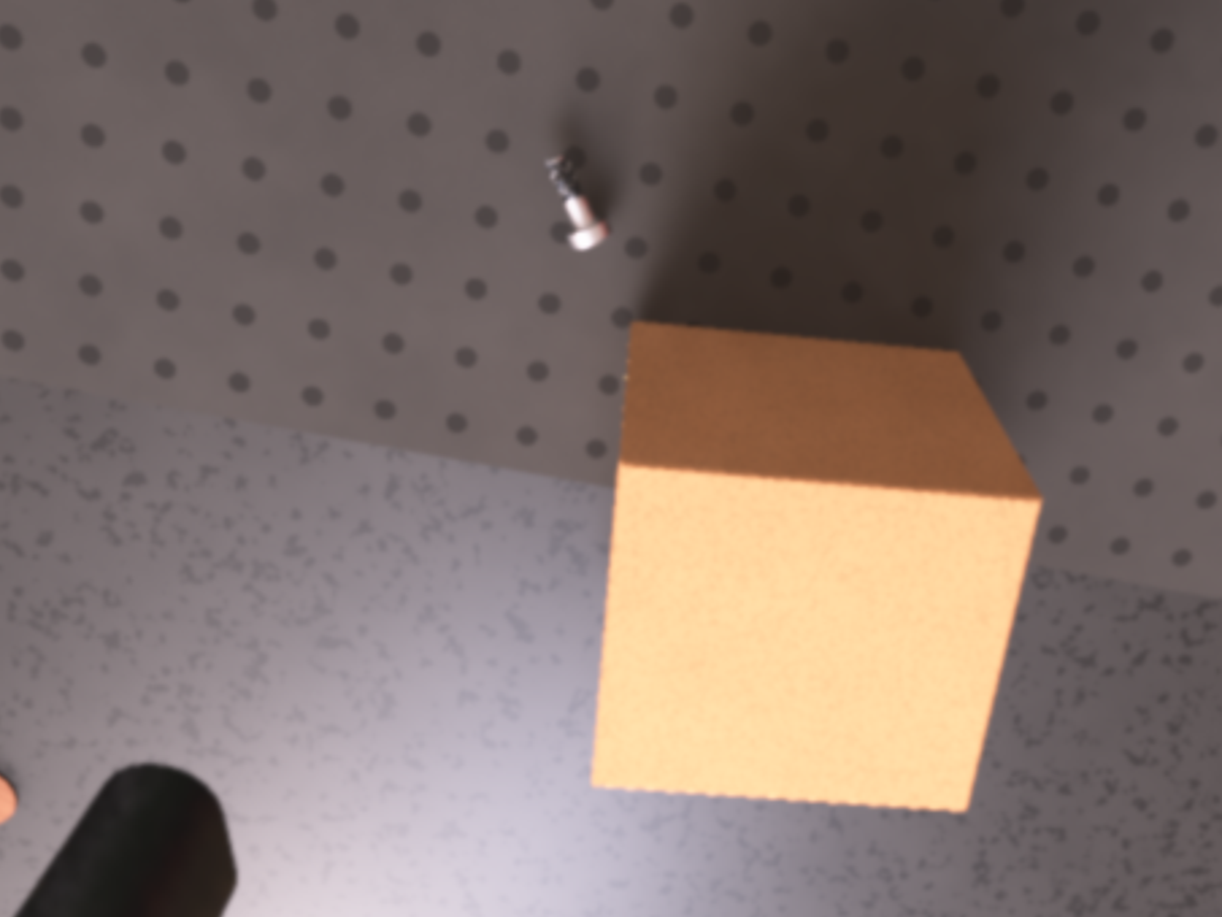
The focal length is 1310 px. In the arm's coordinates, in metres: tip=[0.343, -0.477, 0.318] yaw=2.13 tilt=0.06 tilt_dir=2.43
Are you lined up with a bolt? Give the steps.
Bolt: pixel (577, 206)
Going straight down, the gripper lands at: (693, 170)
Error right in the picture ≈ -0.029 m
Error up in the picture ≈ -0.008 m
Picture right, in the arm's axes = (cos(yaw), sin(yaw)) = (cos(2.13), sin(2.13)) = (-0.531, 0.848)
Picture up, in the arm's axes = (-sin(yaw), cos(yaw)) = (-0.848, -0.531)
Move = error right * picture right + error up * picture up = -0.029 * (-0.531, 0.848) + (-0.008) * (-0.848, -0.531) = (0.022, -0.020) m
New position = tip + move = (0.343, -0.477) + (0.022, -0.020) = (0.365, -0.497) m
Length of the move = sqrt(0.022^2 + (-0.020)^2) = 0.030 m
Lined up (within 0.02 m)? 0.030 >= 0.02, so no
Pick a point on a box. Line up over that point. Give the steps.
Box: pixel (807, 569)
Going straight down, the gripper lands at: (693, 170)
Error right in the picture ≈ 0.023 m
Error up in the picture ≈ -0.067 m
Picture right, in the arm's axes = (cos(yaw), sin(yaw)) = (cos(2.13), sin(2.13)) = (-0.531, 0.848)
Picture up, in the arm's axes = (-sin(yaw), cos(yaw)) = (-0.848, -0.531)
Move = error right * picture right + error up * picture up = 0.023 * (-0.531, 0.848) + (-0.067) * (-0.848, -0.531) = (0.045, 0.055) m
New position = tip + move = (0.343, -0.477) + (0.045, 0.055) = (0.388, -0.422) m
Length of the move = sqrt(0.045^2 + 0.055^2) = 0.071 m
Lined up to begin with (within 0.02 m)? 0.071 >= 0.02, so no
